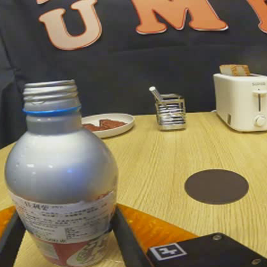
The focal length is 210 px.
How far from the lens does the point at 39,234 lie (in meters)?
0.104

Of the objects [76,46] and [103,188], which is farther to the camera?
[76,46]

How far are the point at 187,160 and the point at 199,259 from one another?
0.324m

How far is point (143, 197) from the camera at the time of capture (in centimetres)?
28.5

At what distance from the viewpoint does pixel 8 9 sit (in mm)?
940

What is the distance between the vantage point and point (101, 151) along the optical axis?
0.108 m

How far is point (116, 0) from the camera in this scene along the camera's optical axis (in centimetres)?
78.7

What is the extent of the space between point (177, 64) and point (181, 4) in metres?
0.309

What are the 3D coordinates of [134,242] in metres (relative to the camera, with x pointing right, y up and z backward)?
(0.005, -0.064, -0.096)

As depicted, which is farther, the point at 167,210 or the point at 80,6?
the point at 80,6

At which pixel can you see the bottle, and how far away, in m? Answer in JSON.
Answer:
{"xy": [62, 178], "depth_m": 0.090}

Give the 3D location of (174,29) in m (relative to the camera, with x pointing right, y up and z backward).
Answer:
(0.213, 0.488, -0.771)

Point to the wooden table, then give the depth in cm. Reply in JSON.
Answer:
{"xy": [171, 159], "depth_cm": 39.9}

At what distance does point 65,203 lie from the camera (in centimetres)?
9.2

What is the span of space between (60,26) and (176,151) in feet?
3.195

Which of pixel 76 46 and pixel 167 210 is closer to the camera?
pixel 167 210

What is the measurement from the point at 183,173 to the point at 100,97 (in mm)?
790

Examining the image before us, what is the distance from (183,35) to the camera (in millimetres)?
772

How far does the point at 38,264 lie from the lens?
0.146 metres
